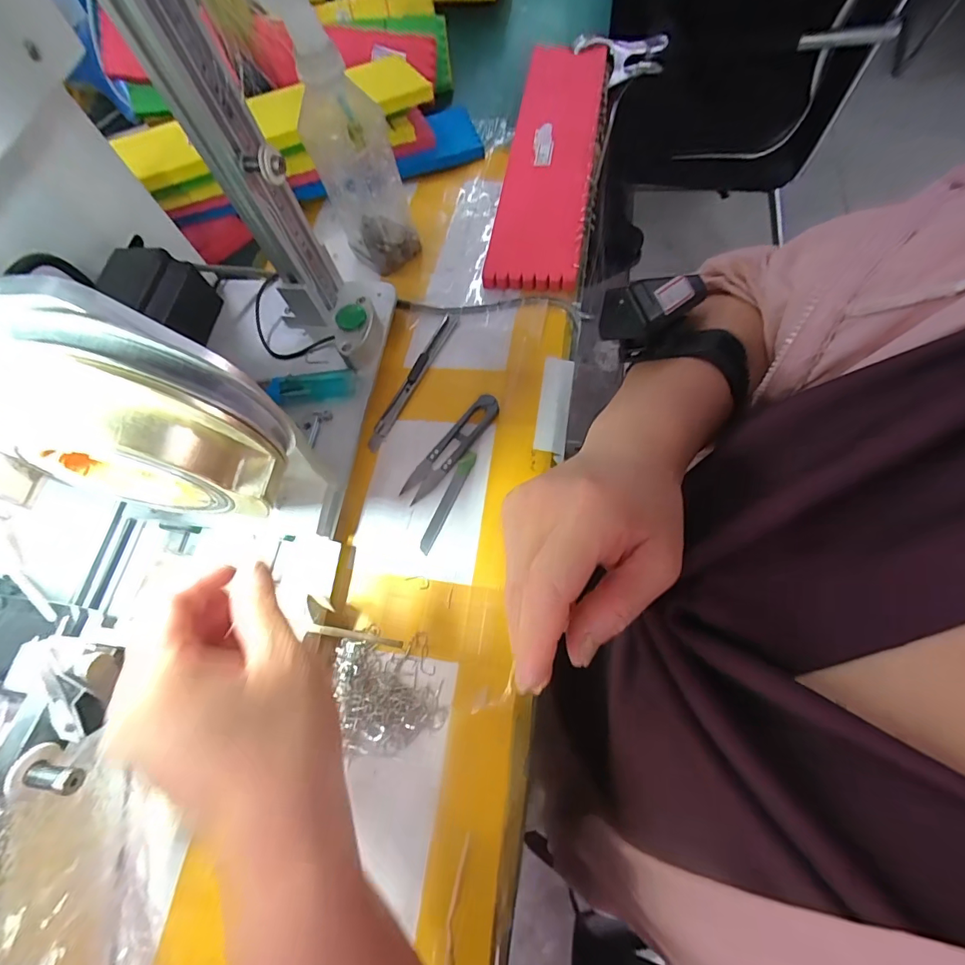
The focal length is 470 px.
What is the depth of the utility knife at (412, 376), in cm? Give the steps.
Edges: (453, 315), (369, 448)
Real size across the line of sight ≈ 13.0 cm
Apparent size = √((453 − 369)² + (448 − 315)²) = 157 px
Depth = focal length × real size ÷ apparent size = 470 × 13.0 ÷ 157 = 38.9 cm
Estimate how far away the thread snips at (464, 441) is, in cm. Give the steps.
Edges: (491, 395), (401, 497)
Real size across the line of sight ≈ 10.2 cm
Apparent size = √((491 − 401)² + (497 − 395)²) = 136 px
Depth = focal length × real size ÷ apparent size = 470 × 10.2 ÷ 136 = 35.2 cm
